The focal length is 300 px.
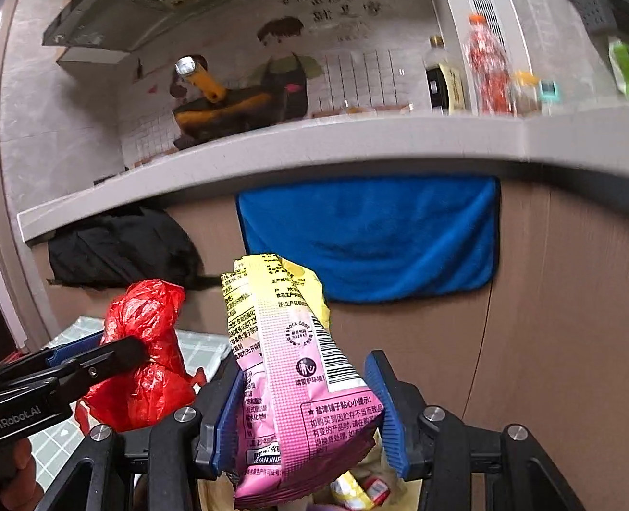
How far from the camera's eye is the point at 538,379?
263 millimetres

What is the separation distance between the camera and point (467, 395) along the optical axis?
0.42 m

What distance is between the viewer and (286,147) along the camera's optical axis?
1.170ft

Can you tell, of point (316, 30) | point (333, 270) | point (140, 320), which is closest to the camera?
point (140, 320)

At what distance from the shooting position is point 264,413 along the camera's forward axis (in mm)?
77

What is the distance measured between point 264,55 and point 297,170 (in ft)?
2.49

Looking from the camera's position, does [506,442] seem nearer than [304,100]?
Yes

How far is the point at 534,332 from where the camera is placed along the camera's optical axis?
0.30 m

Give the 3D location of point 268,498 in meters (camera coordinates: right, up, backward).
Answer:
(-0.014, -0.075, -0.068)

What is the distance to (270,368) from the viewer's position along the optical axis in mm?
85

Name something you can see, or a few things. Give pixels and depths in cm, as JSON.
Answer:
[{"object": "red bag", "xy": [143, 311], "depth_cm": 16.1}]

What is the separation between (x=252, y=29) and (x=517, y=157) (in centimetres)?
99.0

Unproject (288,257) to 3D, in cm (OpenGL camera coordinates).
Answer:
(-3.7, -0.3, -41.9)

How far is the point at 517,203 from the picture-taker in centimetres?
31.5

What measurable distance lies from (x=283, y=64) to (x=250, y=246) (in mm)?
758

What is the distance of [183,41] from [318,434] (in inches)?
52.83

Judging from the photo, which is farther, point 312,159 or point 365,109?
point 365,109

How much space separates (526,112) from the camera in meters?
0.43
